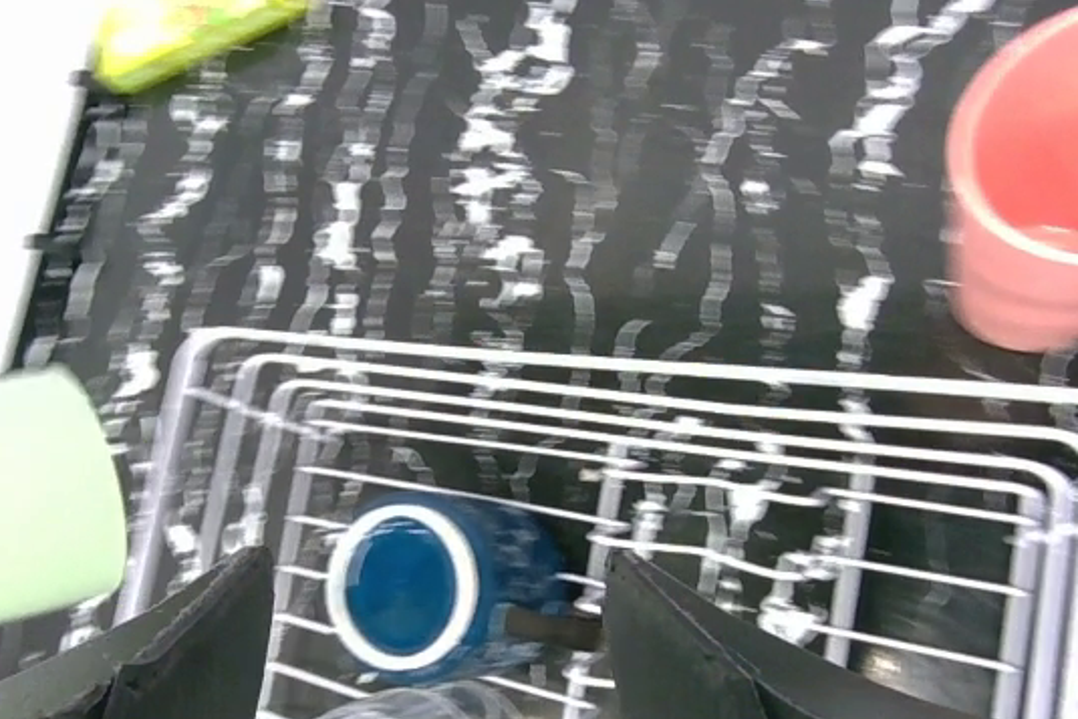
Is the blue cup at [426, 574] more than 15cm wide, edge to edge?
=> no
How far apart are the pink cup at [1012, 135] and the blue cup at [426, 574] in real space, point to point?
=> approximately 28cm
